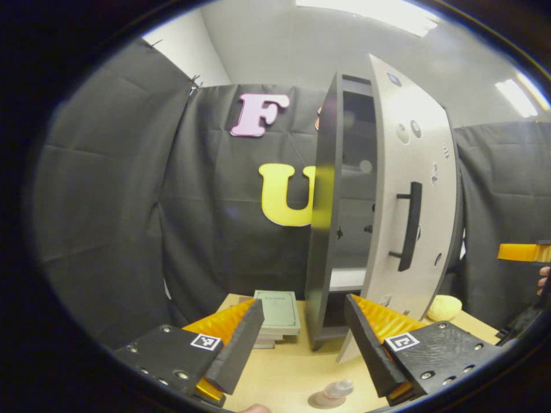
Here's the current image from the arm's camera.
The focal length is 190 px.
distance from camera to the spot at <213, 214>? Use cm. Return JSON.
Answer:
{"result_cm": 84.3}
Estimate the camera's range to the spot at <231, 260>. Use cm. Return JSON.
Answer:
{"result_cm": 84.9}
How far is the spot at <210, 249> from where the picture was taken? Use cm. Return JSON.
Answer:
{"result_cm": 84.1}
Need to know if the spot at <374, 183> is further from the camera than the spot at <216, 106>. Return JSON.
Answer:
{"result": false}
